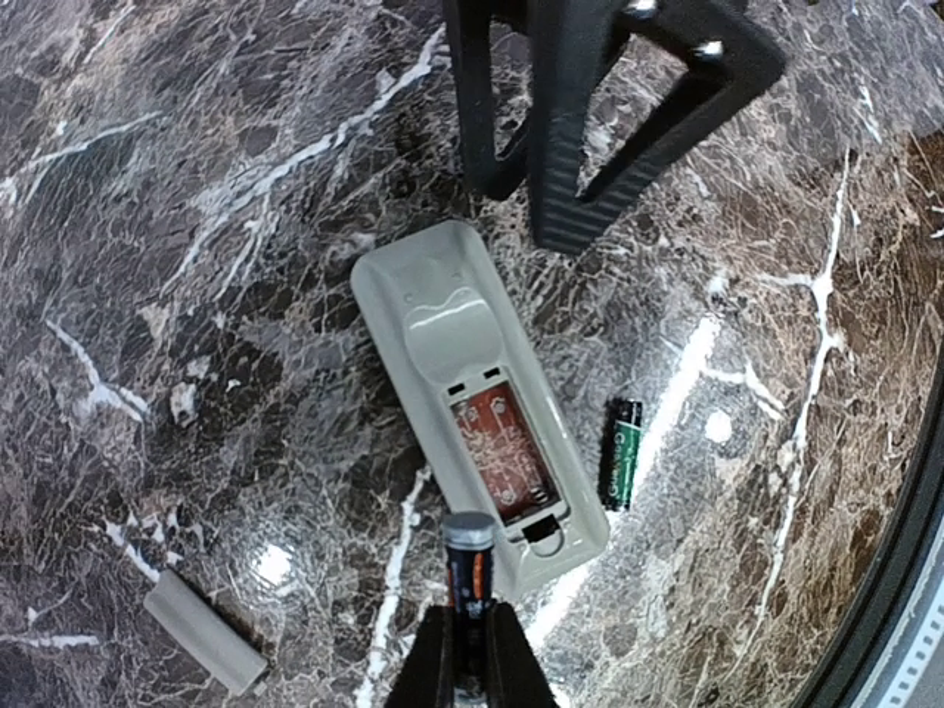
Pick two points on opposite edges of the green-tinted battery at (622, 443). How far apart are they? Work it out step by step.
Actual span ~ 4.1 cm
Opposite edges: (613, 510), (628, 402)
Span in pixels = sqrt((628 - 613)**2 + (510 - 402)**2) = 109 px
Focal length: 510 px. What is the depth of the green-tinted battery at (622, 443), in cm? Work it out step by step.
Depth = focal length * actual span / span in pixels = 510 * 4.1 / 109 = 19.2 cm
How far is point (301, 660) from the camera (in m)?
0.170
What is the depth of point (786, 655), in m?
0.186
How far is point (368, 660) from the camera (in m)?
0.173
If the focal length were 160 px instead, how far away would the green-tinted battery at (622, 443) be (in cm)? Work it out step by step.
Depth = focal length * actual span / span in pixels = 160 * 4.1 / 109 = 6.0 cm
